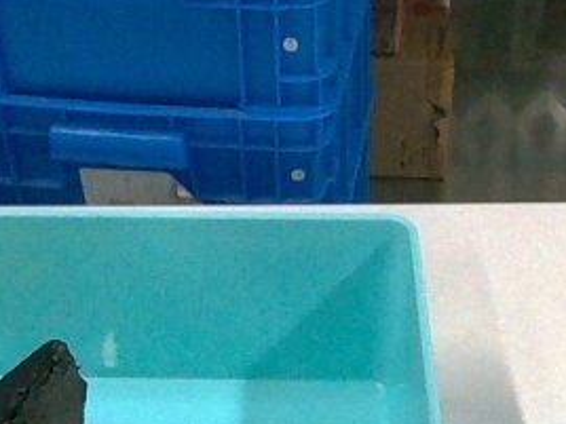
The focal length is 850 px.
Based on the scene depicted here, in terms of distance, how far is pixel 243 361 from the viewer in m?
0.447

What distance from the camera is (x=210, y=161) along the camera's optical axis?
655mm

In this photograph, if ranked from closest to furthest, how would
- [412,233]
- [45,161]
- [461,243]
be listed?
1. [412,233]
2. [461,243]
3. [45,161]

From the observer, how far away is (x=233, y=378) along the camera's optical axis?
1.488ft

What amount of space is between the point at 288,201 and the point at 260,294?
241mm

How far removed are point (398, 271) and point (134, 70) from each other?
311mm

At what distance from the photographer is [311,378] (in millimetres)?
450

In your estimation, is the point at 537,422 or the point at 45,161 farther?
the point at 45,161

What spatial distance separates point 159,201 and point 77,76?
117 mm

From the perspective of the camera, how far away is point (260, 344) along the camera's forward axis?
1.446 ft

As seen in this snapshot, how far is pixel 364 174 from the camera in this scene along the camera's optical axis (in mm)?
987

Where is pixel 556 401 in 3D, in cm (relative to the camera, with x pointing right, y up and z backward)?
(14.3, -9.9, -44.3)

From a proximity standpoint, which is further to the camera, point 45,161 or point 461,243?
point 45,161

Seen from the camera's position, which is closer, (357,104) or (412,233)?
(412,233)

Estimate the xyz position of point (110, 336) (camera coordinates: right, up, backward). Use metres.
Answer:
(-0.087, -0.063, -0.445)

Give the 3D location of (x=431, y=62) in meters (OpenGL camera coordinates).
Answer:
(0.182, 0.184, -1.026)

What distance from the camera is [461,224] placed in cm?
58.1

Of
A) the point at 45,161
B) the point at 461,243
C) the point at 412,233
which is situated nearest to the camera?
the point at 412,233

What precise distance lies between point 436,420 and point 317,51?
36.5 cm

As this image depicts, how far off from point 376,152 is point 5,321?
28.19 inches

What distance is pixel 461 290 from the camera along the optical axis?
0.521 metres

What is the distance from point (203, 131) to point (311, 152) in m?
0.082

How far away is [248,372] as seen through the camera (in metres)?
0.450
